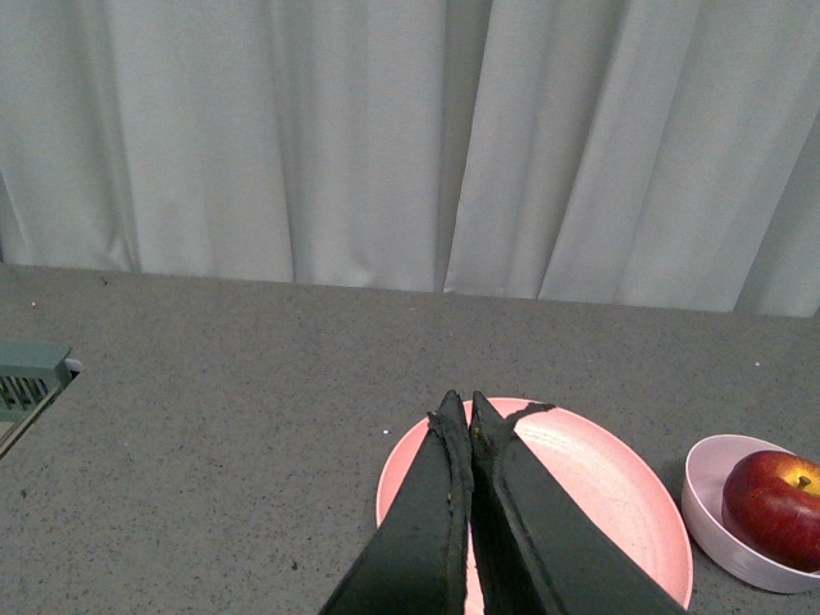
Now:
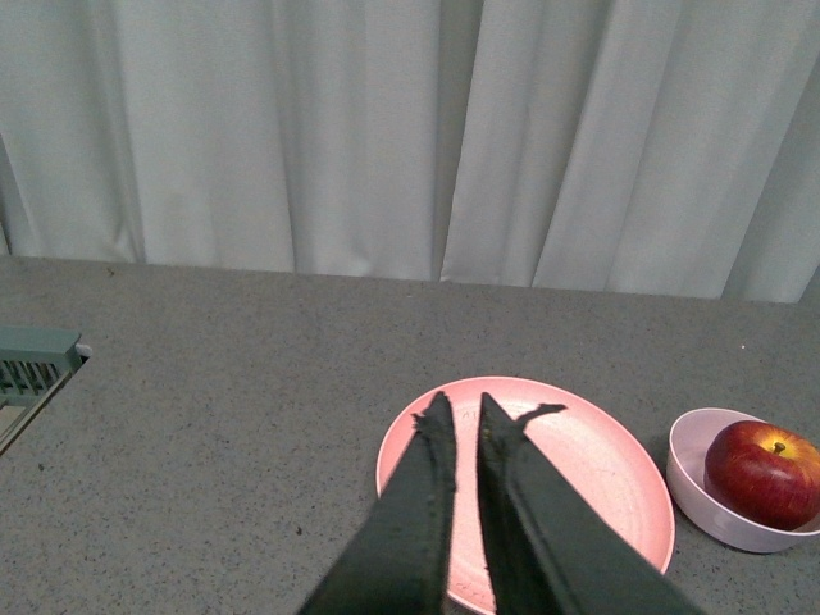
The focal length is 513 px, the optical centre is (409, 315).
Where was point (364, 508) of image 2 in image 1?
[363, 539]
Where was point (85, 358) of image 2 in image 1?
[75, 373]
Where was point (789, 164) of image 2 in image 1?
[808, 175]
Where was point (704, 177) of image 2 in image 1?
[718, 188]
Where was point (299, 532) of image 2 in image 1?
[294, 567]
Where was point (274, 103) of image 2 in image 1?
[273, 108]
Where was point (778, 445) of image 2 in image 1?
[802, 479]
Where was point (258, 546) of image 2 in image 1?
[250, 582]
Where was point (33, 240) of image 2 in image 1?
[25, 247]
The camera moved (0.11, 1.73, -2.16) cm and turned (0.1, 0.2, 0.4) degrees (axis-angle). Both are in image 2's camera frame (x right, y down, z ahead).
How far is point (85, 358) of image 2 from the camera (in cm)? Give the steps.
In image 1: (75, 373)
Lens distortion: small
Corrected for the turn = (75, 373) rotated by (-0.1, -0.2, -0.4) degrees = (73, 376)
Disparity in y = 376 - 358 = 18 px
Pixels from centre = 376 - 315 = 61 px
Depth = (focal length * move down - pixels from centre * move ahead) / disparity = (513 * 1.73 - 61 * (-2.16)) / 18 = (887.49 - (-131.76)) / 18 = 1019.25 / 18 = 56.6 cm
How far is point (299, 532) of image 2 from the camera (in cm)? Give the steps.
In image 1: (294, 567)
Lens distortion: small
Corrected for the turn = (294, 567) rotated by (-0.1, -0.2, -0.4) degrees = (294, 569)
Disparity in y = 569 - 532 = 37 px
Pixels from centre = 569 - 315 = 254 px
Depth = (focal length * move down - pixels from centre * move ahead) / disparity = (513 * 1.73 - 254 * (-2.16)) / 37 = (887.49 - (-548.64)) / 37 = 1436.13 / 37 = 38.8 cm
